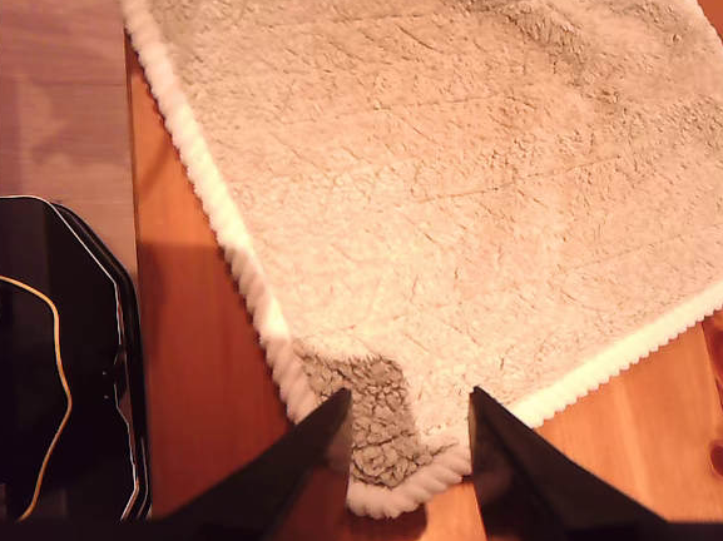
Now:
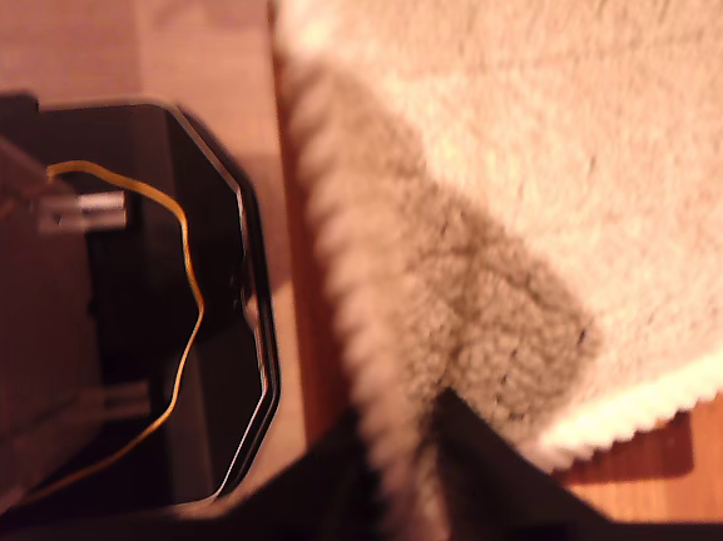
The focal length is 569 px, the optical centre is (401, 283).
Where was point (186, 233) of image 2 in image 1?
[57, 327]
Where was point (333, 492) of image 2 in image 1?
on the gripper
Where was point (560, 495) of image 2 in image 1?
on the gripper
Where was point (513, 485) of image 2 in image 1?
on the gripper
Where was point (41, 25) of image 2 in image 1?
out of view
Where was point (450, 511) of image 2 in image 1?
on the gripper
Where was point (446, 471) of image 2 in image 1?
on the gripper
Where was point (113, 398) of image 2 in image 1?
out of view
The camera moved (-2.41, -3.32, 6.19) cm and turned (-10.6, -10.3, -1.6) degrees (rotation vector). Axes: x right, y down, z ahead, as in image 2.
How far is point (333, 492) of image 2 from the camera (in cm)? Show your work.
Match in image 1: it moves with the camera, so can't triangulate
Depth by eye ≈ 8.5 cm
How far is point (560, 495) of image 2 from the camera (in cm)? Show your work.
Match in image 1: it moves with the camera, so can't triangulate
Depth by eye ≈ 8.5 cm
